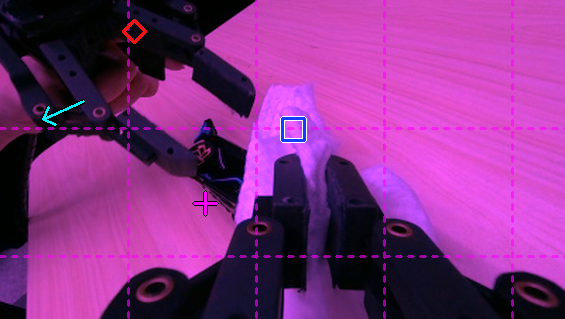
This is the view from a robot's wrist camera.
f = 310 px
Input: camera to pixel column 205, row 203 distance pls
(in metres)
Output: 0.236 m
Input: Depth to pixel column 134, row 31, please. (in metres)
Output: 0.167 m
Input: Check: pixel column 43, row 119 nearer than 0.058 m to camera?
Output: No
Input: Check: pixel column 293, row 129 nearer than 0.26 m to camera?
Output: Yes
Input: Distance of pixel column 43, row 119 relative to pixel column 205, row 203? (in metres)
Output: 0.126 m
